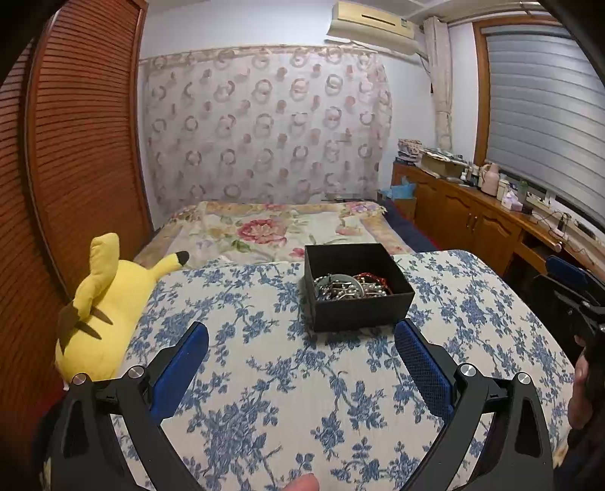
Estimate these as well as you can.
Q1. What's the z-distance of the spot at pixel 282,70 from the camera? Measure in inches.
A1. 60.0

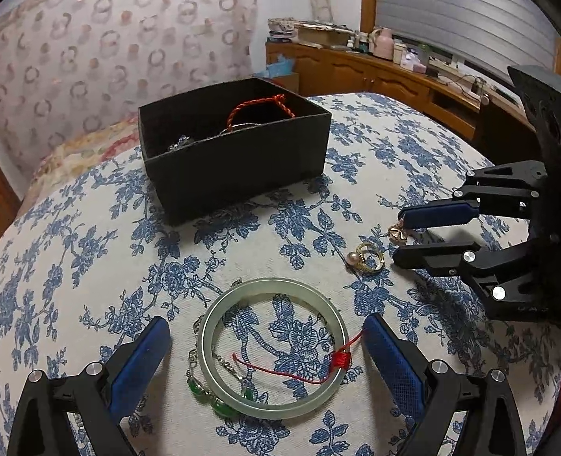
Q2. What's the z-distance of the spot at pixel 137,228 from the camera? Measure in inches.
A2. 6.2

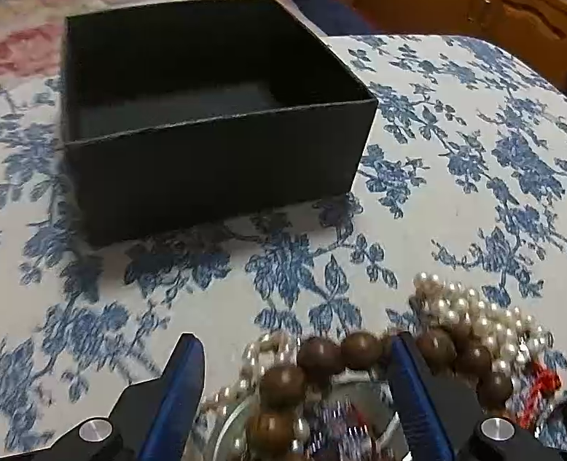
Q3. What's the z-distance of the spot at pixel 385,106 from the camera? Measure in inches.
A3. 11.4

